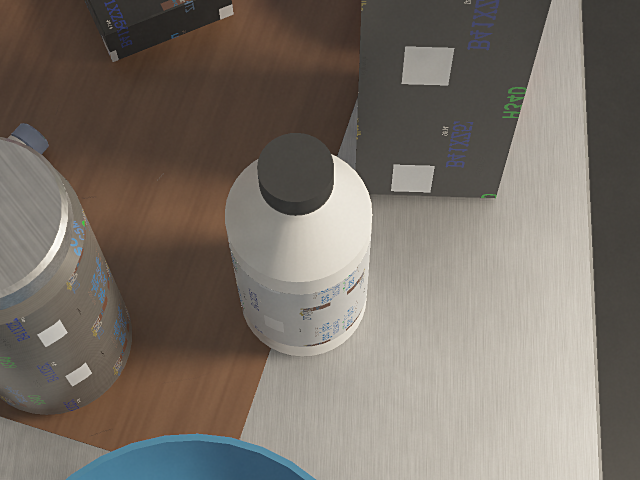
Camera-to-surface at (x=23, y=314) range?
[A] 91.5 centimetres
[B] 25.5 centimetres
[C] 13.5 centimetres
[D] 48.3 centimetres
D
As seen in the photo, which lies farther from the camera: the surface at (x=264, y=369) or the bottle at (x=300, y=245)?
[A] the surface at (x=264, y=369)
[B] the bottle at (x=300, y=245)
A
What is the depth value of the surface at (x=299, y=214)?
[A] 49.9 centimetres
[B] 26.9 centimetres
A
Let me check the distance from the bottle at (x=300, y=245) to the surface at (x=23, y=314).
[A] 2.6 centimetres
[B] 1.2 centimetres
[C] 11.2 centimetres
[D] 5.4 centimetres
C
